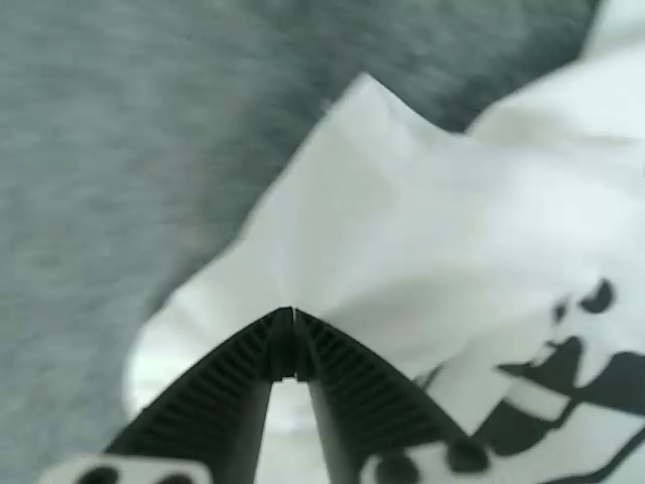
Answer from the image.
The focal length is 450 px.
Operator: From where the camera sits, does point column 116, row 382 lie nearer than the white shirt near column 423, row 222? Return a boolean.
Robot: False
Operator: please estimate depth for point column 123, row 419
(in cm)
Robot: 19.1 cm from the camera.
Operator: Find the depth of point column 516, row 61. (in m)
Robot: About 0.141 m from the camera.
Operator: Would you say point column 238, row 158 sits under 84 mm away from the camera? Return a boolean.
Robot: False
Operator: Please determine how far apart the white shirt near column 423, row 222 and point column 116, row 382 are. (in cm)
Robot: About 14.4 cm apart.
